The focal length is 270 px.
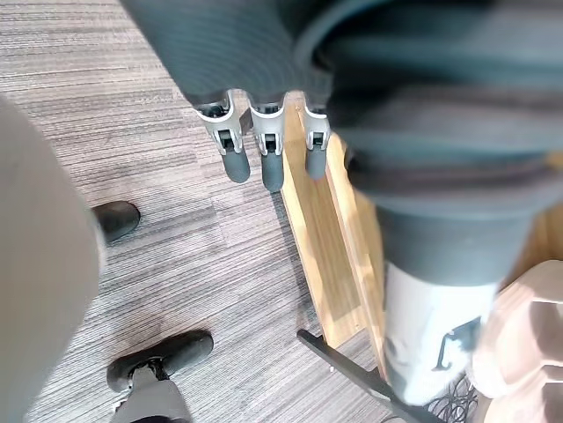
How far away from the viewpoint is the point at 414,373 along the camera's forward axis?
6.6 centimetres

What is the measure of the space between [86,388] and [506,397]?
625 mm

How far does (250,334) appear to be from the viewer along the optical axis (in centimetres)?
61.0

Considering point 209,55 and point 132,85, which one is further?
point 132,85

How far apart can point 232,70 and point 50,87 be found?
572 mm

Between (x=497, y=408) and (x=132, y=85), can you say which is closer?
(x=497, y=408)

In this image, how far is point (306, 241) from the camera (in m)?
0.566

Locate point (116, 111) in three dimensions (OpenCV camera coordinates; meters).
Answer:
(-0.318, -0.197, 0.489)

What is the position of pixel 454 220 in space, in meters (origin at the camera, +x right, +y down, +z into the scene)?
(0.029, 0.000, 0.047)

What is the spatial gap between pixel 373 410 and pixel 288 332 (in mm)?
410

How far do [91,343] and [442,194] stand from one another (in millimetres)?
614

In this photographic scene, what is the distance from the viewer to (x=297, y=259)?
2.206 feet

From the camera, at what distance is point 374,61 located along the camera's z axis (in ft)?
0.140

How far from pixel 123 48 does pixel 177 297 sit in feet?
1.591

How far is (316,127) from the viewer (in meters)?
0.132

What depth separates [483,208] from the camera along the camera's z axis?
0.044 meters

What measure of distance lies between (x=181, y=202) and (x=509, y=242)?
559 mm

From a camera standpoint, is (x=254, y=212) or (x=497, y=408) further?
(x=254, y=212)

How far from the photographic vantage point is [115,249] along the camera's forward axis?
0.488 m

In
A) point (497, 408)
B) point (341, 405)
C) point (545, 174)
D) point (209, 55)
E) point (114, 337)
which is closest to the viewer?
point (545, 174)

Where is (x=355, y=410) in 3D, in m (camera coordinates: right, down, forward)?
(0.191, 0.550, 0.761)

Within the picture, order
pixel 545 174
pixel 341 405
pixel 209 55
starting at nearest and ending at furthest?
pixel 545 174 → pixel 209 55 → pixel 341 405

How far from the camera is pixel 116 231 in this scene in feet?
1.514
